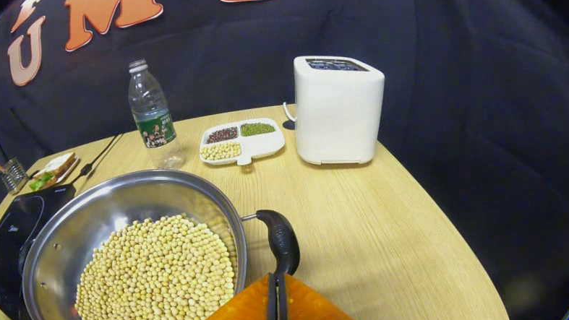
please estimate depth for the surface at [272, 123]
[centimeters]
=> 47.6 cm
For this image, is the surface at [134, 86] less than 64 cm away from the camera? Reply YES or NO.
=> YES
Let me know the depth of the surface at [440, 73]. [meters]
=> 0.530 m
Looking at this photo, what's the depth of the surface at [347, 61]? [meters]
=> 0.389 m
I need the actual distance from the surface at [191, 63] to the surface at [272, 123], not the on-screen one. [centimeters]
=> 34.0 cm
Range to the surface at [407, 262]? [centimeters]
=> 19.5 cm
